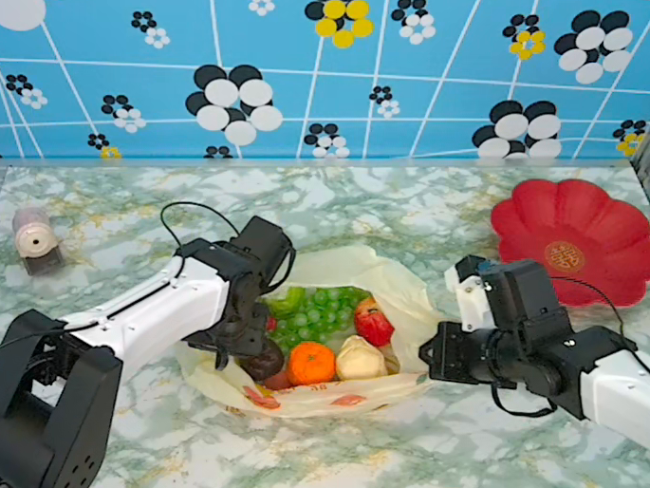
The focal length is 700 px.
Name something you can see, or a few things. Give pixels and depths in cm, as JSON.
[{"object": "small pink roll object", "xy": [35, 233], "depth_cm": 102.9}]
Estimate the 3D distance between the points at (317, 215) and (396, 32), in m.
0.315
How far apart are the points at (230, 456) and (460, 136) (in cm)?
68.8
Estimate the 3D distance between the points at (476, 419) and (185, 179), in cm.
60.3
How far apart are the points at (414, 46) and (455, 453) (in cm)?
60.4
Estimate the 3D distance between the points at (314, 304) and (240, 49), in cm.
41.5
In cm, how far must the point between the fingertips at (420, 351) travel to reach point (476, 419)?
13.3
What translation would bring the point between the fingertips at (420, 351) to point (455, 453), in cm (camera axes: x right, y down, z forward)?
4.8, 13.3, 1.2
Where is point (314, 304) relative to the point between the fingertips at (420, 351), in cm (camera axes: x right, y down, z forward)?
-12.8, -4.9, 10.2
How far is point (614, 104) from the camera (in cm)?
116.8
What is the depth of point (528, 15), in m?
1.052
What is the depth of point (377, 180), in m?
1.208
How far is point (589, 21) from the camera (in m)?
1.051
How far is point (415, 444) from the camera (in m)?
0.910
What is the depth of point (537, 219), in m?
1.142
